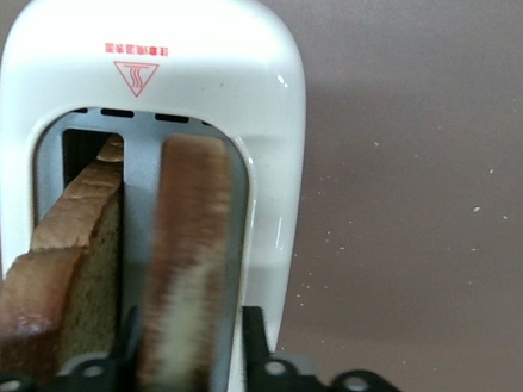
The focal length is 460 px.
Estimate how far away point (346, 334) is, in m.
0.380
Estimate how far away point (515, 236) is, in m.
0.347
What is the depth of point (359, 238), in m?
0.357
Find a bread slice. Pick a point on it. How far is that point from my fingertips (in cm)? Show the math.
Where the fingertips would meet: pixel (195, 332), depth ~ 16.4 cm
Bread slice: pixel (185, 260), depth ~ 11.1 cm
Forward = object depth - fingertip depth = 11.1 - 16.4 = -5.3 cm
Right of the fingertips ~ 0.1 cm
Down from the fingertips ~ -3.8 cm
Straight-line distance = sqrt(forward**2 + right**2 + down**2) = sqrt((-5.3)**2 + 0.1**2 + (-3.8)**2) = 6.5 cm
